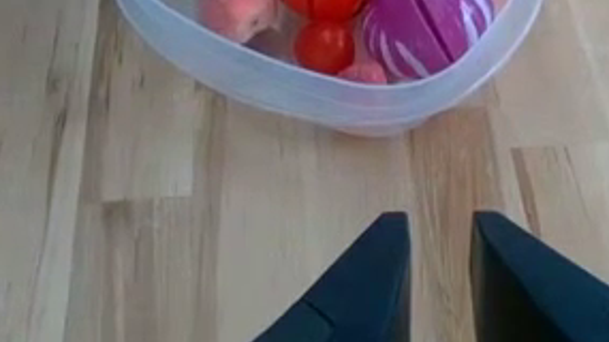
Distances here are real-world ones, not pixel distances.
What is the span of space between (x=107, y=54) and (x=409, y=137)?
139 millimetres

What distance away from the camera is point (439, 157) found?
0.949 ft

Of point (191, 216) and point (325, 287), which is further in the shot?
point (191, 216)

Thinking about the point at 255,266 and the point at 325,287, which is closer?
the point at 325,287

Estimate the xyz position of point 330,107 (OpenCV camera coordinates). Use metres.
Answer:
(0.011, -0.026, 0.282)

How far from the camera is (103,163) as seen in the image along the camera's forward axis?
29.2 centimetres

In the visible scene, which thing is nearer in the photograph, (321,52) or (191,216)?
(191,216)

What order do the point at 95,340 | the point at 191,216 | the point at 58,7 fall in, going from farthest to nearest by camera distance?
the point at 58,7
the point at 191,216
the point at 95,340

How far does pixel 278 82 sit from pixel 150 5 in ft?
0.21

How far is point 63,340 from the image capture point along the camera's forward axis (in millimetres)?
259

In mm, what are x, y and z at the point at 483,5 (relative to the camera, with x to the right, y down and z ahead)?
(72, -66, 268)

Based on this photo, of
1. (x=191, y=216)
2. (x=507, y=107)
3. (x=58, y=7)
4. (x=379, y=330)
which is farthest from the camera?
(x=58, y=7)

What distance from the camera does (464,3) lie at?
0.870ft

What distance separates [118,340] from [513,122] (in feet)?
0.59

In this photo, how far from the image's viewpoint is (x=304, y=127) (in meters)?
0.30

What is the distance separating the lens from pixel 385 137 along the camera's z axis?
29.4cm

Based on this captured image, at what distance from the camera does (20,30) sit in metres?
0.33

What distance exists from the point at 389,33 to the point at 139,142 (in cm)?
11.3

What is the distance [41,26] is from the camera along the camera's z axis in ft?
1.07

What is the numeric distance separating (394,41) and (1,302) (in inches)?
6.91

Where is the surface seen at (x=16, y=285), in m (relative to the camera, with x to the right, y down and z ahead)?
(-0.104, 0.041, 0.269)

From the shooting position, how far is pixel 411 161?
0.29m
